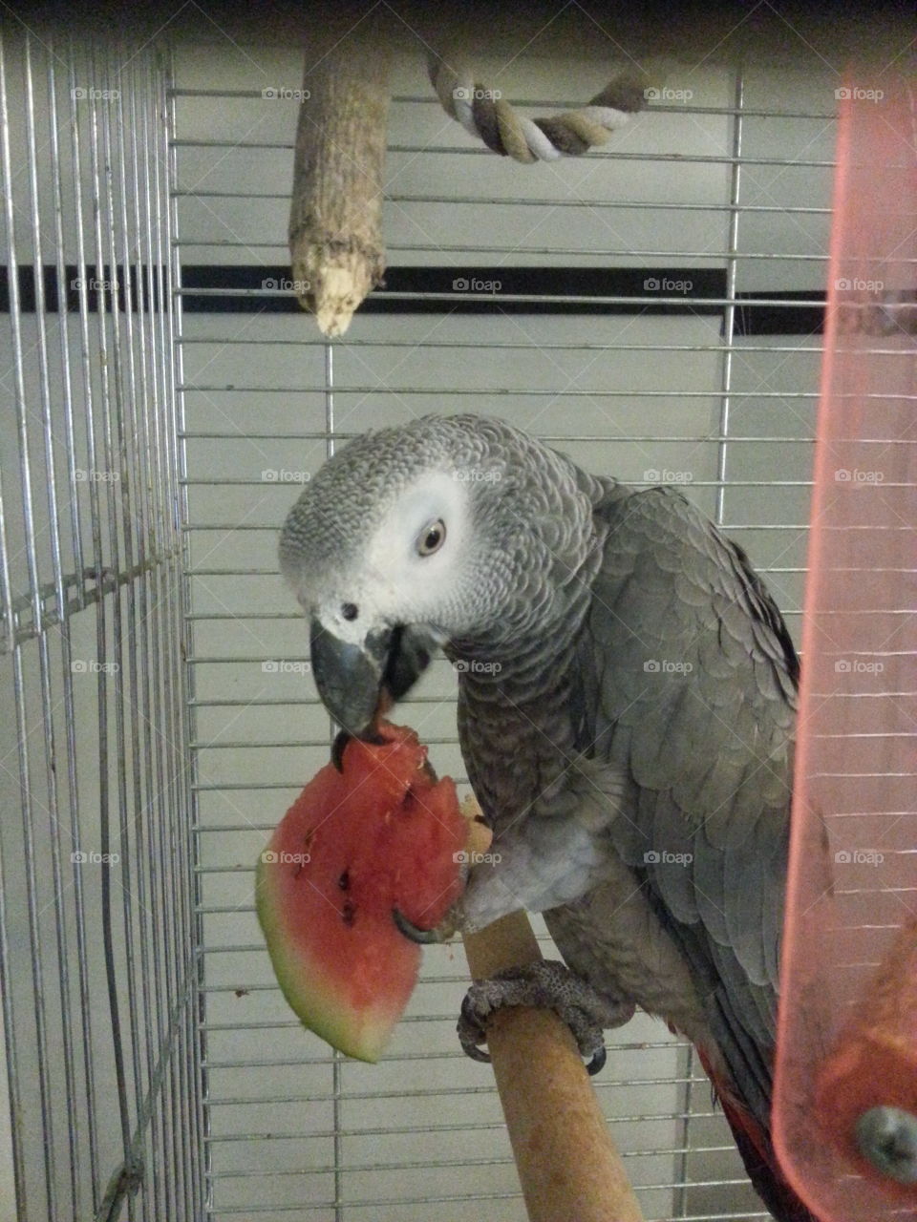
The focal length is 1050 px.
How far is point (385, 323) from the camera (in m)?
0.401
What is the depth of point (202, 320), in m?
0.400
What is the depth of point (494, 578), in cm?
27.1
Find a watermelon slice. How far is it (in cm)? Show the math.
Pixel: (358, 889)
Opposite edges: (324, 1038), (397, 727)
Size in the image = √((397 - 324)² + (1038 - 727)²) = 319 px
Actual size ≈ 9.9 cm
Depth = focal length × actual size / size in the image = 1050 × 9.9 / 319 = 32.6 cm
